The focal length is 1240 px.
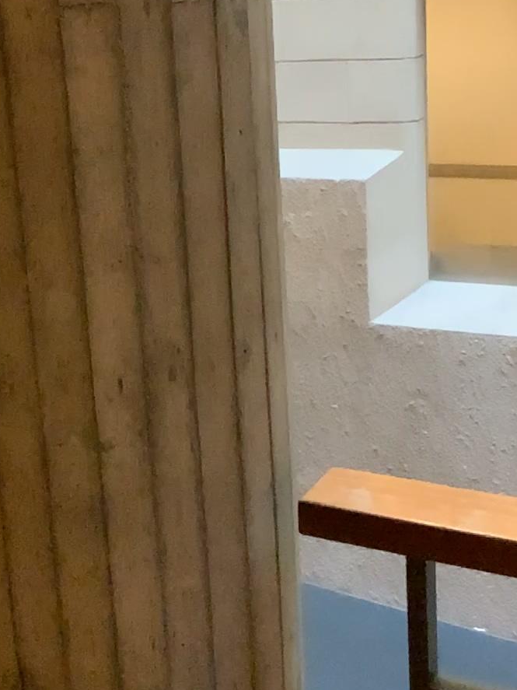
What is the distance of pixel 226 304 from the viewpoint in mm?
1496

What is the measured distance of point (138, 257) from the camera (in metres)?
1.41

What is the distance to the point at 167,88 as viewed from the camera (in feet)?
4.49

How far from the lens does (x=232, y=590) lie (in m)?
1.60

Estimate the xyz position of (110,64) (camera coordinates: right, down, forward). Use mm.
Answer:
(-162, -306, 1330)

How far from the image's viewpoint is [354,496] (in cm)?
155

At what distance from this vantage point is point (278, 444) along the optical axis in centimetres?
159

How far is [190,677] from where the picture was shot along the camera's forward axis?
1590 mm

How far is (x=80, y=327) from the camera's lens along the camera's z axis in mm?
1406

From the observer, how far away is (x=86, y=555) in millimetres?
1493
